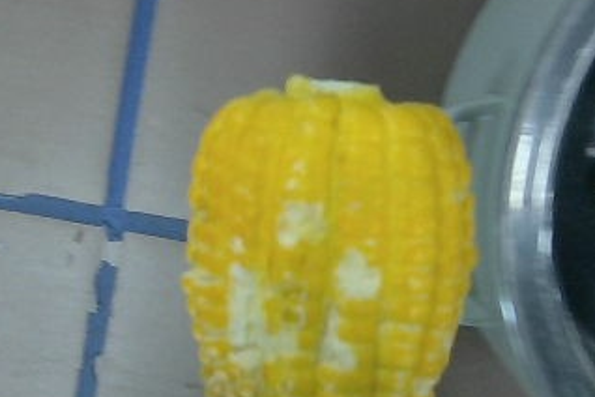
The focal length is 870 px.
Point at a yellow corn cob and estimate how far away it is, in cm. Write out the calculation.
Location: (330, 244)
Edge pixels: (193, 329), (448, 350)
Size in pixels = √((448 − 193)² + (350 − 329)²) = 256 px
True size ≈ 4.2 cm
Depth = focal length × true size / size in pixels = 870 × 4.2 / 256 = 14.3 cm
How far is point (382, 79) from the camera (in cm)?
38.6
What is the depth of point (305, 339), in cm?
13.3
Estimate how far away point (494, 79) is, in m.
0.281
